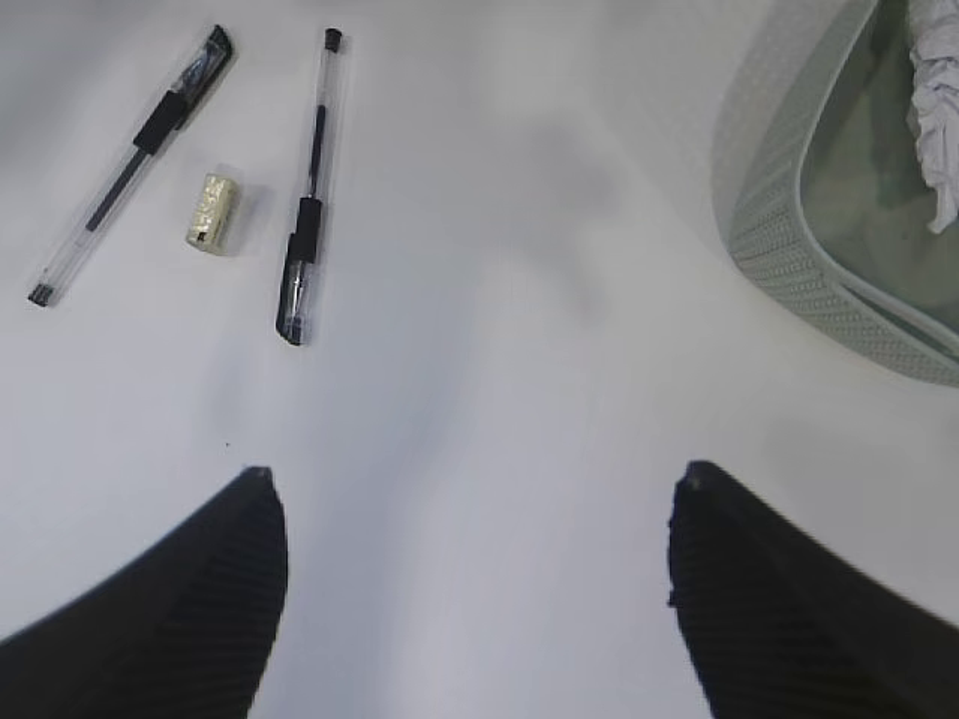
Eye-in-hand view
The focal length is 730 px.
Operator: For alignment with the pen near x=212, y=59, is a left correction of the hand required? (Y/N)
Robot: Y.
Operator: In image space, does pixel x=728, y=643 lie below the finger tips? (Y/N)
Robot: Y.
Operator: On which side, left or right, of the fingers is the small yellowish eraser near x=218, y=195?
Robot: left
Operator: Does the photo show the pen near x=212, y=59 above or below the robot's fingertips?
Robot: Above.
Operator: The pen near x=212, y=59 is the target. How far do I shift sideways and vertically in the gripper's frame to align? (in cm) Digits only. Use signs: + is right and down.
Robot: [-11.8, -4.6]
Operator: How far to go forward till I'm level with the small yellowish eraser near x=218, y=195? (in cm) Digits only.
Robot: 22.2
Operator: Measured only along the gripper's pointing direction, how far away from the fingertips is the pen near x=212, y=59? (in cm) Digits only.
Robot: 27.1
